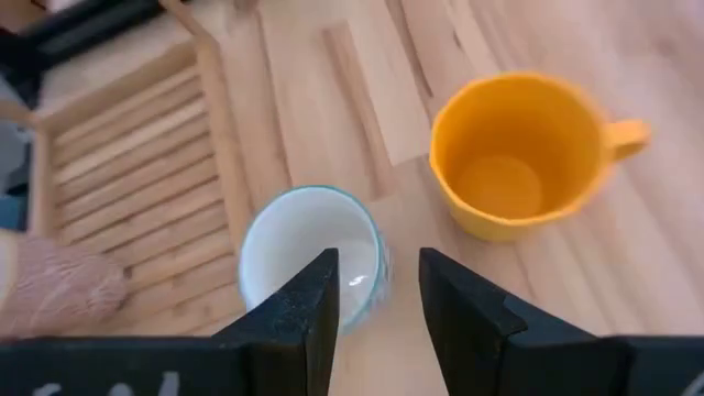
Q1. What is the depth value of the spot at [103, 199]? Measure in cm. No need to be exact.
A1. around 39 cm

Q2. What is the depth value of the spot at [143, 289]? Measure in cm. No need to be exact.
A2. around 34 cm

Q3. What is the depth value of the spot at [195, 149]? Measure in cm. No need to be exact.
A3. around 38 cm

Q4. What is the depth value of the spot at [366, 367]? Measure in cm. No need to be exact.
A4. around 27 cm

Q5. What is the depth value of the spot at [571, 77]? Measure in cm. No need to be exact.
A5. around 29 cm

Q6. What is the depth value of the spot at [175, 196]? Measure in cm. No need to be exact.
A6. around 37 cm

